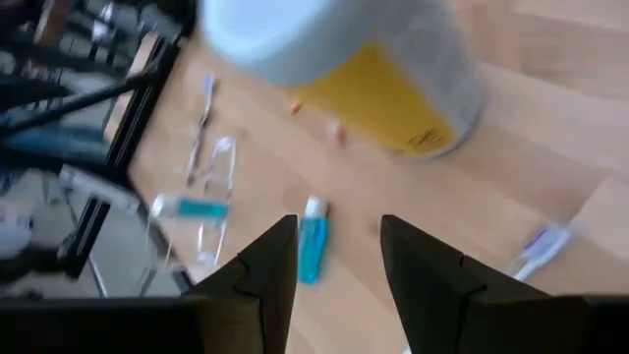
Measured in 3D, the distance from the spot at pixel (306, 259) to the cup at (373, 69) is 23 cm.
Measured in 3D, the distance from the spot at pixel (501, 153) to the spot at pixel (398, 240) is 22 cm.
Along the camera's viewing axis, the cup at (373, 69) is 15 cm out.
Straight-line distance, the spot at pixel (609, 292) to the spot at pixel (444, 247): 22 cm.
